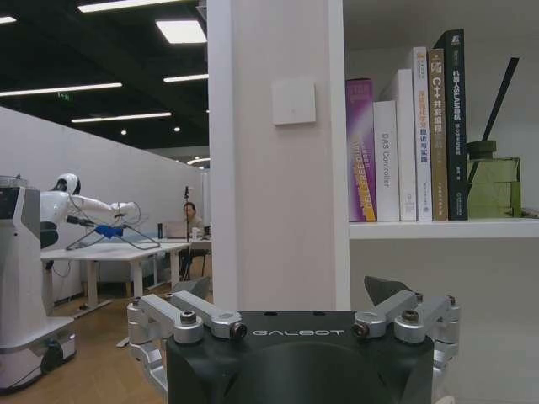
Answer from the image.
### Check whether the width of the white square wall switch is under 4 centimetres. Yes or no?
No

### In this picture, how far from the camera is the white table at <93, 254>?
About 274.3 centimetres

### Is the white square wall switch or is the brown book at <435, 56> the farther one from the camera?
The white square wall switch

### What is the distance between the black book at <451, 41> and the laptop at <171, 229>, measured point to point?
About 423.5 centimetres

